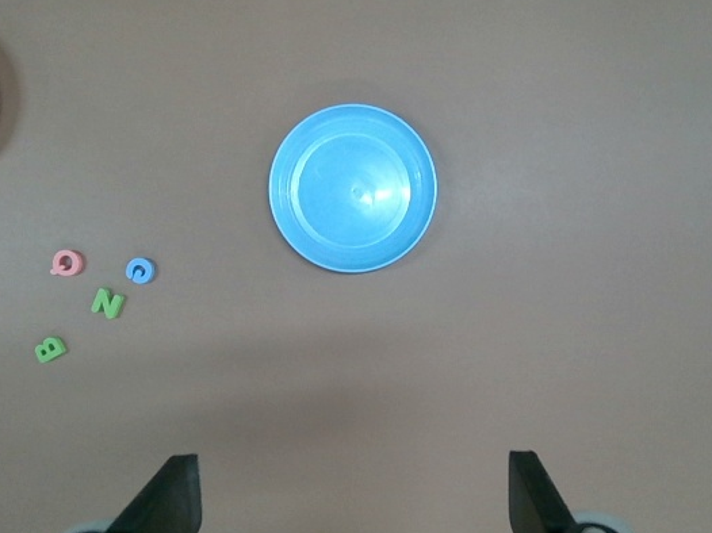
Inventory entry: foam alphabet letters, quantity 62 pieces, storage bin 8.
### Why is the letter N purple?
It is green, not purple.

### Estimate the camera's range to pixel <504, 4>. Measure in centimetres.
62.4 cm

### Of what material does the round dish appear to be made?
The round dish appears to be made of plastic.

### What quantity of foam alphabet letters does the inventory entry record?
62 pieces.

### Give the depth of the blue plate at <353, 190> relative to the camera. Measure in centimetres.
63.6 cm

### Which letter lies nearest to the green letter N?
The blue letter Q.

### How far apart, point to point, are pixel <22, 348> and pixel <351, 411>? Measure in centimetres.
42.0 cm

